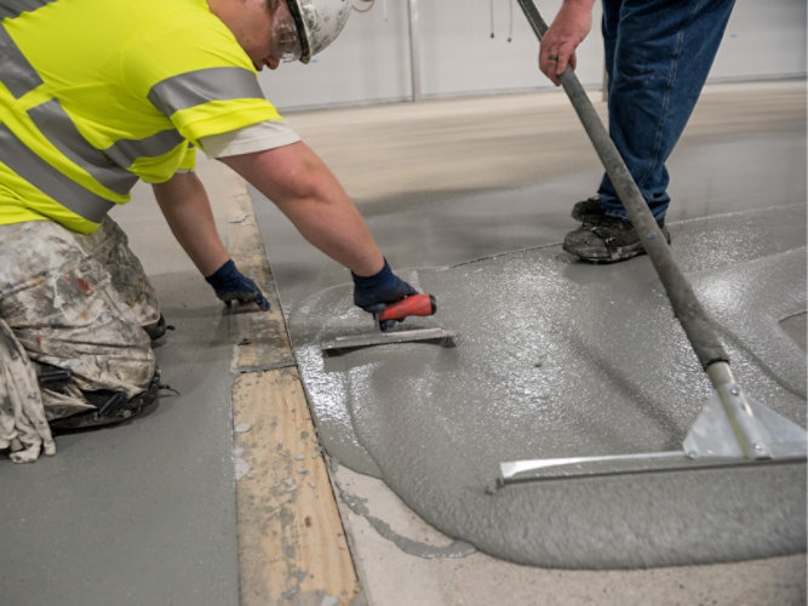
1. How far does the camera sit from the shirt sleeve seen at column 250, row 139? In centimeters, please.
approximately 157.1 centimeters
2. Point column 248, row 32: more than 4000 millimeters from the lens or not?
no
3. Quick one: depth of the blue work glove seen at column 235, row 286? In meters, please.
approximately 2.217 meters
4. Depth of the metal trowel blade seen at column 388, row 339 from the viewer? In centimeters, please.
approximately 190.5 centimeters
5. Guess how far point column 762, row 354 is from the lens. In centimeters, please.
approximately 175.4 centimeters
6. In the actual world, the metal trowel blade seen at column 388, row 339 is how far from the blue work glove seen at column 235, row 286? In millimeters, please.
approximately 529 millimeters
